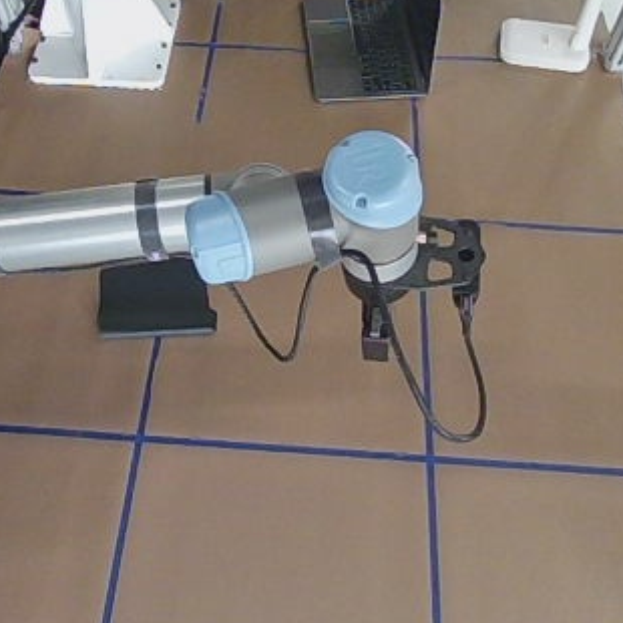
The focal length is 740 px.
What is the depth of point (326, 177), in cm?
60.0
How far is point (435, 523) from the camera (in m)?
0.958
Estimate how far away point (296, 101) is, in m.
1.395
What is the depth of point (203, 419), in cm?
103.8
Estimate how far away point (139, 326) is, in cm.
110.6
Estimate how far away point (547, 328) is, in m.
1.122
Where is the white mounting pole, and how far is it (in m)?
(101, 25), 1.376 m
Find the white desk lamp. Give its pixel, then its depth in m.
(525, 43), 1.453 m
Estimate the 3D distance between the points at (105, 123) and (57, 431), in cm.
57.6
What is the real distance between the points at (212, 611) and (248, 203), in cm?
57.3
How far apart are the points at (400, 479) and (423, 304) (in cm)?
27.3
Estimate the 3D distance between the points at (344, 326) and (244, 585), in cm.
38.6
